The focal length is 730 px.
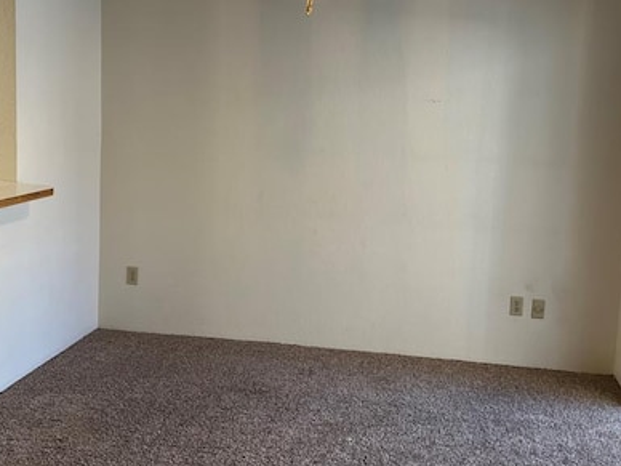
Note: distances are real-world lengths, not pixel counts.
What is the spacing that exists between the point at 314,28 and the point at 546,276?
196 cm

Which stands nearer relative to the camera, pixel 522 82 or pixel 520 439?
pixel 520 439

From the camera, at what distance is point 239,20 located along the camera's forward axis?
165 inches

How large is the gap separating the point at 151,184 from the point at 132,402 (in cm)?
143

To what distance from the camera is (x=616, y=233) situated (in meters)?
4.08

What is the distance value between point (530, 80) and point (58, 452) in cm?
302

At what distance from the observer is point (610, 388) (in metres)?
4.01

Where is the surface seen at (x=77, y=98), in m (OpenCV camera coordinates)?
(-1.32, -0.77, 4.13)

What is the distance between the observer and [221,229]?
4.44m

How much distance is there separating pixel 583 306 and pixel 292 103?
81.0 inches

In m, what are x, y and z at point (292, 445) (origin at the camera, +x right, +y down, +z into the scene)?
(-0.08, 0.92, 3.21)

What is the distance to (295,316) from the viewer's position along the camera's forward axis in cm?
448

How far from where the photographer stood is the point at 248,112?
429cm

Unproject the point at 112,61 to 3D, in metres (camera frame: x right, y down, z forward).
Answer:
(-1.19, -1.03, 4.36)

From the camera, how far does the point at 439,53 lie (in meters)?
4.07

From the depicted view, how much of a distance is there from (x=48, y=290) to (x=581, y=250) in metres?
2.99

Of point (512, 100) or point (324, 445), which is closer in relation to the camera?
point (324, 445)

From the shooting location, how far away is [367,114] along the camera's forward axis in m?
4.19

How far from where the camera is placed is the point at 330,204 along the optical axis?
4.32m

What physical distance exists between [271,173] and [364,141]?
1.92 feet
